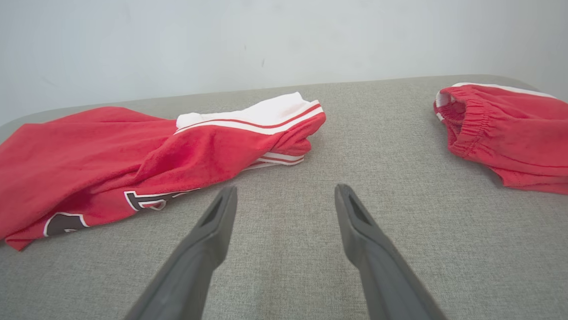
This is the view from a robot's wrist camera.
Okay, how far behind the point at (220, 146) does the point at (506, 38) sit? Tell me briefly.
Something like 10.1 inches.
Distance of the garment at (98, 151) from the lens? Tell me briefly.
About 9.8 inches from the camera.
What's the depth to the point at (311, 257)? Tell me briefly.
Somewhere near 7.1 inches.
